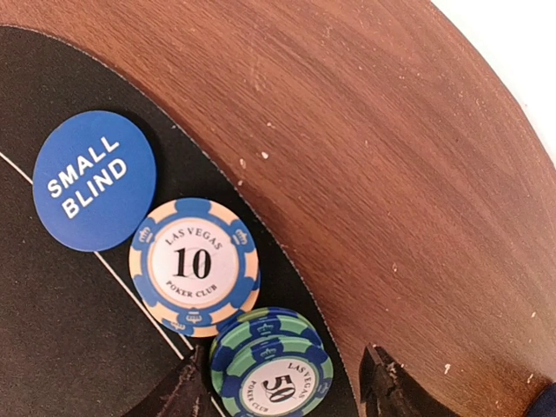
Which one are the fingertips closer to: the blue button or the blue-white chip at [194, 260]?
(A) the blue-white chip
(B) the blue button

(A) the blue-white chip

